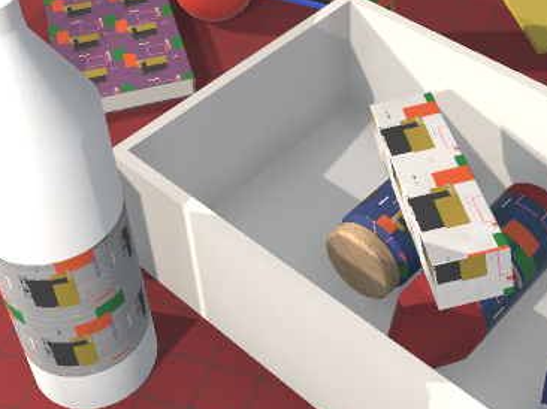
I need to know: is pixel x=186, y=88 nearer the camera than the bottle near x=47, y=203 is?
No.
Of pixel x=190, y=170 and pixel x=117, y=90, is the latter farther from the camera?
Yes.
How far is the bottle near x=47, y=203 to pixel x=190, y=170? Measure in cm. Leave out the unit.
22.2
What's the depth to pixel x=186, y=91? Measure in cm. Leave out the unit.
87.7
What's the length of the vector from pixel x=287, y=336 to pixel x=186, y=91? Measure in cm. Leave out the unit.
33.5
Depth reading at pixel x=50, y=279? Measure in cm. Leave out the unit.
55.8
